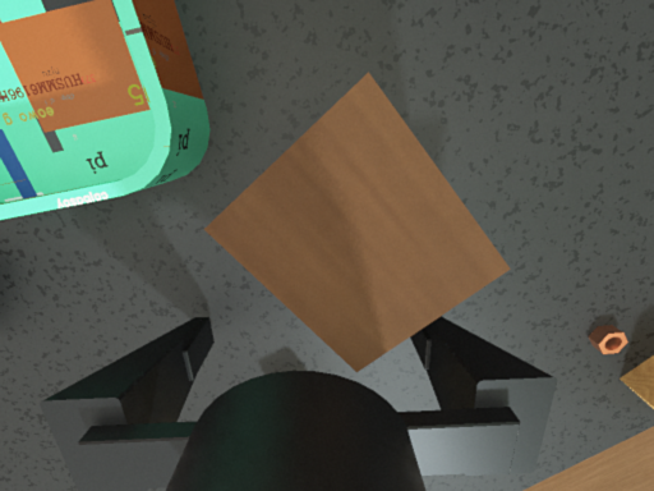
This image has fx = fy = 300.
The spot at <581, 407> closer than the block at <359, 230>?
Nope
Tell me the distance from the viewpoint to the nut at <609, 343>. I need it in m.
0.159
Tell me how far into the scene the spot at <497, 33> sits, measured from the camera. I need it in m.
0.112
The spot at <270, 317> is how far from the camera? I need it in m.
0.155
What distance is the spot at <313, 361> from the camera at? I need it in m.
0.165
